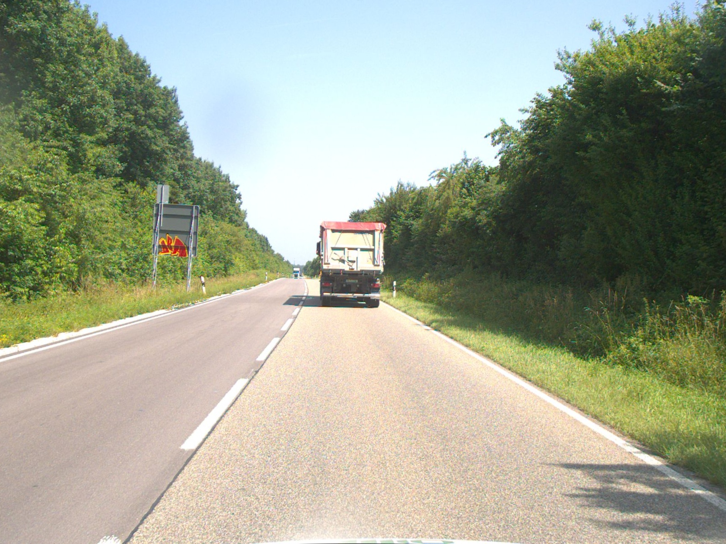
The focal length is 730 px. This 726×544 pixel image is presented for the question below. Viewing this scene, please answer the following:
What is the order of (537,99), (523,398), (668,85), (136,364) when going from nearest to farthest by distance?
1. (523,398)
2. (136,364)
3. (668,85)
4. (537,99)

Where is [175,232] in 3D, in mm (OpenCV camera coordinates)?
(-9524, -1891, 37146)

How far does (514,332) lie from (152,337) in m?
8.87

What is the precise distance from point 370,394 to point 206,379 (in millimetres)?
2480

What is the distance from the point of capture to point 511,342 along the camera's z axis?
14.9 metres

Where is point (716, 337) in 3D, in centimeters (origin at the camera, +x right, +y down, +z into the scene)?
(483, 85, 1006)

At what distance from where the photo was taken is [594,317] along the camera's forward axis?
52.2ft

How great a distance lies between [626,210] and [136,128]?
5227cm

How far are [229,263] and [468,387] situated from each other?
225 ft

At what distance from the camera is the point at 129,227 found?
134 feet

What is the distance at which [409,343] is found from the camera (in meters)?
15.7

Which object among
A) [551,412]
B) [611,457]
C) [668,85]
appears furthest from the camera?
[668,85]

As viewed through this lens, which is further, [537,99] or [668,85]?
[537,99]

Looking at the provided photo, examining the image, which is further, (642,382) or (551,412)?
(642,382)

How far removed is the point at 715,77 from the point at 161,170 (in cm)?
5807

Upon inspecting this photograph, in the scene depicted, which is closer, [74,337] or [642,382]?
[642,382]

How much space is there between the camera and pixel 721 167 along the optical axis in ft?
49.1

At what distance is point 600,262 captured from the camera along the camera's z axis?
19.8m

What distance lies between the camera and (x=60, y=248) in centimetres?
2652

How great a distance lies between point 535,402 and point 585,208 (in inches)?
581

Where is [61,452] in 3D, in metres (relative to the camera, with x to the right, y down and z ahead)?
(-2.48, 1.41, 6.01)

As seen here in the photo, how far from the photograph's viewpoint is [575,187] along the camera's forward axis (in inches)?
875

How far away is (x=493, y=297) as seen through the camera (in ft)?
81.6
